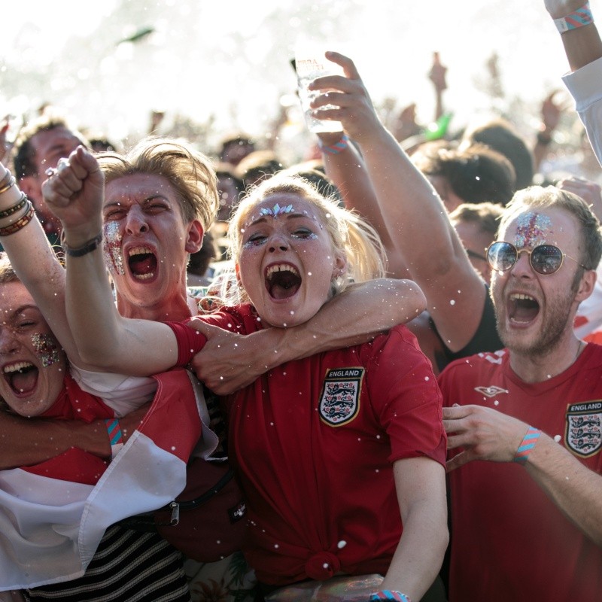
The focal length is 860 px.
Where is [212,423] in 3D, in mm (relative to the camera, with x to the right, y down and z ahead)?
(-280, 388, 2713)

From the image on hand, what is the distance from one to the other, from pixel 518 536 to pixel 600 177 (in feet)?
26.2

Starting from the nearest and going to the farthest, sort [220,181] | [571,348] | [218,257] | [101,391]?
1. [101,391]
2. [571,348]
3. [218,257]
4. [220,181]

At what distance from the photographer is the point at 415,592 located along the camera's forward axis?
208 centimetres

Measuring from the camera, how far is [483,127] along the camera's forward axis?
5922 mm

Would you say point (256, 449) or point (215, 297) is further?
point (215, 297)

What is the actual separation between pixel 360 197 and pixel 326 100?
31.5 inches

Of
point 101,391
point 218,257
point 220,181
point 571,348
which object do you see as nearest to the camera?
point 101,391

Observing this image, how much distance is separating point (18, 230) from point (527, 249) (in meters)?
1.87

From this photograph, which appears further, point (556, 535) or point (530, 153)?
point (530, 153)

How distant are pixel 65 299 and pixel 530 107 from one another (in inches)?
554

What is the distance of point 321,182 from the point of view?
411cm

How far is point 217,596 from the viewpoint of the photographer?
275 centimetres

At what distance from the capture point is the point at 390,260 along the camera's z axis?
158 inches

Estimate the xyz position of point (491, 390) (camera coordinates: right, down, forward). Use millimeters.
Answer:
(690, 327, 3107)

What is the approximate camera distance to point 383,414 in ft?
8.05

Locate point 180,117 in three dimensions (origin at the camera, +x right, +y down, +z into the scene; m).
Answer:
(-1.55, -2.35, 10.97)

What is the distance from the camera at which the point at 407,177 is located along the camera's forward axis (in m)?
3.35

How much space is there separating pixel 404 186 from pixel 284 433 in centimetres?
124

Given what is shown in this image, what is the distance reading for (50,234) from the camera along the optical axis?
4156 millimetres

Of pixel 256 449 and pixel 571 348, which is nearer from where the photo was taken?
pixel 256 449

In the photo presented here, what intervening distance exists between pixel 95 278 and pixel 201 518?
798 mm

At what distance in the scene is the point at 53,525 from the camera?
239cm
